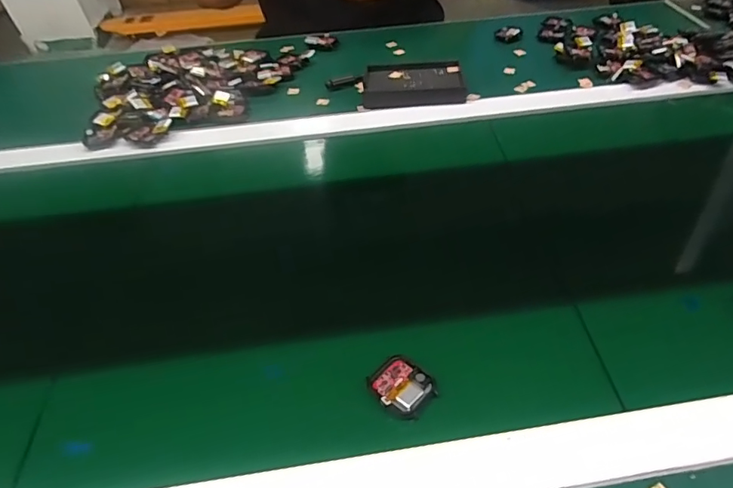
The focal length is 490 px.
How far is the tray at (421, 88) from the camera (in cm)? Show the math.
Edge pixels: (363, 89), (465, 83)
Real span ≈ 14.2 cm
Span in pixels = √((465 - 363)² + (89 - 83)²) = 102 px
Depth = focal length × real span / span in pixels = 490 × 14.2 / 102 = 68.2 cm
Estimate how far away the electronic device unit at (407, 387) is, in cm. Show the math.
Edge pixels: (381, 364), (422, 407)
Real span ≈ 4.2 cm
Span in pixels = √((422 - 381)² + (407 - 364)²) = 59 px
Depth = focal length × real span / span in pixels = 490 × 4.2 / 59 = 34.9 cm
